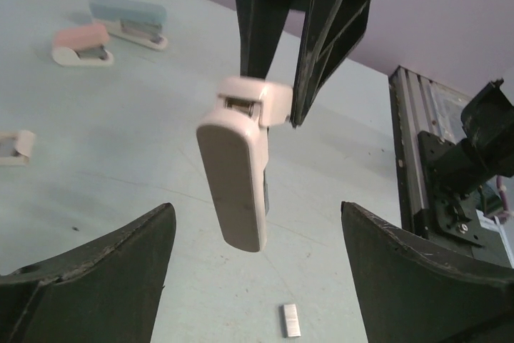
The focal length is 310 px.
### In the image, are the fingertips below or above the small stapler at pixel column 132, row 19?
Below.

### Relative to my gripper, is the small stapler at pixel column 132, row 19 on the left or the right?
Left.

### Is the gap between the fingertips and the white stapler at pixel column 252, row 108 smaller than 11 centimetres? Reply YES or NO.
YES.

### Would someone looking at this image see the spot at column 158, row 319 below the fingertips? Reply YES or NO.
YES.

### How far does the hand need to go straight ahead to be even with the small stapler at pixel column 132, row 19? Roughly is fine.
35 centimetres.

